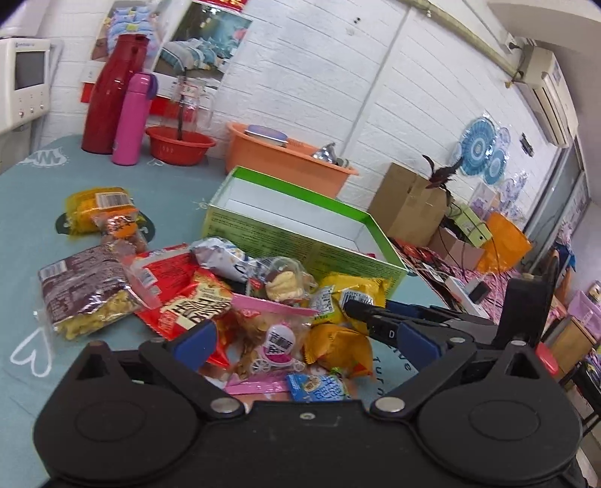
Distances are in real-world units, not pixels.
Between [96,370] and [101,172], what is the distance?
0.506 meters

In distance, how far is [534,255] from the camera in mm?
2096

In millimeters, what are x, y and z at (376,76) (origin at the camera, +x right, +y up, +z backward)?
(220, 583, -746)

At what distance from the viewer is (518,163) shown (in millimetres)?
1251

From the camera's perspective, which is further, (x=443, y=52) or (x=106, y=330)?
(x=443, y=52)

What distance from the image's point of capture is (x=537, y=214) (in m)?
1.647

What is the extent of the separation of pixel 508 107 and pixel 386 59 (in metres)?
0.818

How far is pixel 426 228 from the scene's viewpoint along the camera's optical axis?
3.275 feet

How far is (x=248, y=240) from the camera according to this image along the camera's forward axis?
0.326 meters

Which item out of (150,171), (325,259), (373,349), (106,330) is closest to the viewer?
(106,330)

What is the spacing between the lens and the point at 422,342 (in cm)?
10.5

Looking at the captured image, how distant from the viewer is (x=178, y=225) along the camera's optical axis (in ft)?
1.200

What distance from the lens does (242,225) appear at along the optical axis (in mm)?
315

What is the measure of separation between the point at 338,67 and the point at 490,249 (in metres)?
1.040

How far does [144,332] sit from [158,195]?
0.954 feet

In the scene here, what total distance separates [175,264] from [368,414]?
0.246 metres

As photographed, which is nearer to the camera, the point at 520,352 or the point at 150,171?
the point at 520,352

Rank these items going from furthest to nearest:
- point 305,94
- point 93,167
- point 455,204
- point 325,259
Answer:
point 455,204, point 305,94, point 93,167, point 325,259

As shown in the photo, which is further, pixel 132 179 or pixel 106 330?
pixel 132 179

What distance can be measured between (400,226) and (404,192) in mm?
128

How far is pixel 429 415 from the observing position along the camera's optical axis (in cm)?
5.2

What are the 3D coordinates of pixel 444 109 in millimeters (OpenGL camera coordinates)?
(536, 583, -893)

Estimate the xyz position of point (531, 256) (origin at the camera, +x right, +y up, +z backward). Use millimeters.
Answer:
(2185, 9, -2086)
